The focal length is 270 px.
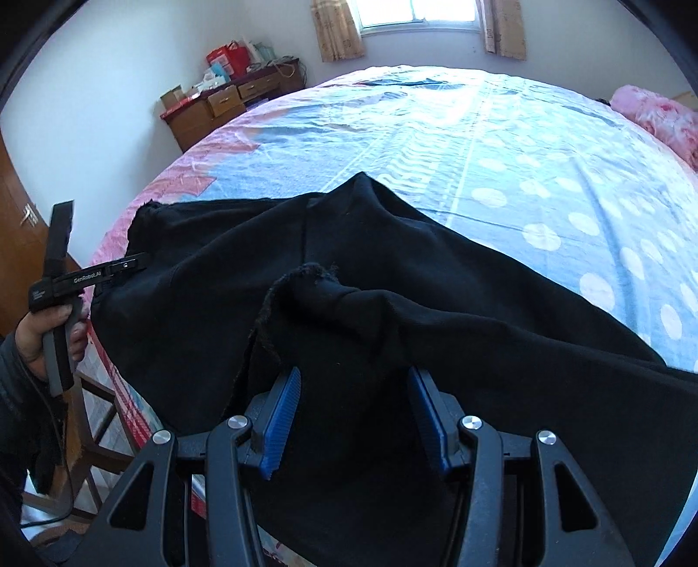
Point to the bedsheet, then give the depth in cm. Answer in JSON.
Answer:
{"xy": [502, 175], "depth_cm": 20.9}

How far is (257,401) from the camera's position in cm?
8.9

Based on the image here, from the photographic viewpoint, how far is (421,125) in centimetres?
31.3

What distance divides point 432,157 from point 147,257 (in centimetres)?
32.9

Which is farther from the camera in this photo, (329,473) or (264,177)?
(264,177)

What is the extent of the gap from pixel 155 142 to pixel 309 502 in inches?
92.25

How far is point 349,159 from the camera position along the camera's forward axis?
274 mm

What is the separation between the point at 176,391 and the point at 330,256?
136 mm

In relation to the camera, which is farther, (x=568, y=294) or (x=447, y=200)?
(x=447, y=200)

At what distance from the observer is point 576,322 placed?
0.350 ft

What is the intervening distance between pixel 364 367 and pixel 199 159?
1.641 feet

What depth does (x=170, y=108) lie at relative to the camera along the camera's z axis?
1.266 meters

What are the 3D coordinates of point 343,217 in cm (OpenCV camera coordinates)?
(-0.5, -5.2, 16.4)

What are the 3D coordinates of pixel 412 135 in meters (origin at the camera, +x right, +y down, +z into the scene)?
(0.077, -0.211, 0.292)

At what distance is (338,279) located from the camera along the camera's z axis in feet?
0.473

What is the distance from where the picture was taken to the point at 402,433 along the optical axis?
0.104m

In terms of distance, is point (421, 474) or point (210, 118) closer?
point (421, 474)

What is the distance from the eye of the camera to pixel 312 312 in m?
0.121
